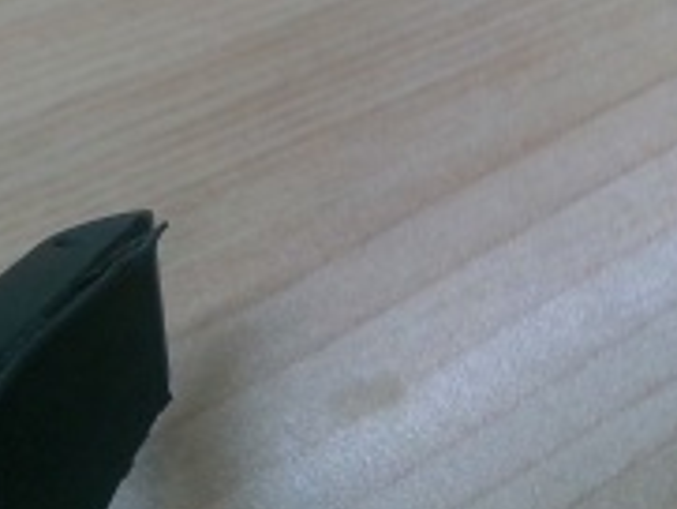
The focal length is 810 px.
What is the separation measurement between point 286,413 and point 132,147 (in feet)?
0.159

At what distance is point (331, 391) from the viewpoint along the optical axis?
110 millimetres

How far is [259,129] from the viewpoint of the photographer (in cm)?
12.7

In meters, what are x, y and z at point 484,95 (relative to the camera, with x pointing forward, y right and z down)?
(0.125, 0.023, -0.025)

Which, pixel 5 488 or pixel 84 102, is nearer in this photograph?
pixel 5 488

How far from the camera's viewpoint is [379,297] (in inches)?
4.49

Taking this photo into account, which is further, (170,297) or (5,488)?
(170,297)

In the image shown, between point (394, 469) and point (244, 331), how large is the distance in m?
0.028

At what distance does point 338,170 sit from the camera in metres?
0.123

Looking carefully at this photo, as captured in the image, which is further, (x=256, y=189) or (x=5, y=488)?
(x=256, y=189)

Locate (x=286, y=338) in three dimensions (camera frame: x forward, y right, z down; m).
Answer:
(0.113, -0.007, 0.011)

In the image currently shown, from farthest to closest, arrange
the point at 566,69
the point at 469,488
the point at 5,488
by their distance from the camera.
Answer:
1. the point at 566,69
2. the point at 469,488
3. the point at 5,488

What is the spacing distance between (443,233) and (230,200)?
32mm

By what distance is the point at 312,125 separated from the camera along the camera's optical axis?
0.126m

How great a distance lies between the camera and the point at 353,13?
0.440 ft

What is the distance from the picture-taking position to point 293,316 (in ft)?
0.376

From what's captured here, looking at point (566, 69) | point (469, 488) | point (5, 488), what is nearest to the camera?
point (5, 488)

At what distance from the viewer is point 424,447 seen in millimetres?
106

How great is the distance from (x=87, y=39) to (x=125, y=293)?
70mm

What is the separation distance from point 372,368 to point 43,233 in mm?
52

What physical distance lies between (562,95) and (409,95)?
0.024 metres

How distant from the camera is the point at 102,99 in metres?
0.132

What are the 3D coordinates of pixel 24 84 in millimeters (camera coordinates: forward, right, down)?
(134, -50, -28)
